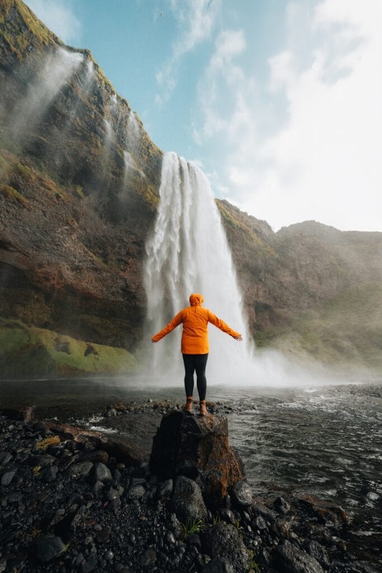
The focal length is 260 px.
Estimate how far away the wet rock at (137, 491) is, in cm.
444.1
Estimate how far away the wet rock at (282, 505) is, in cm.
464.5
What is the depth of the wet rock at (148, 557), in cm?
318.6
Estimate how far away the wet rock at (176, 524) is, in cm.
372.3
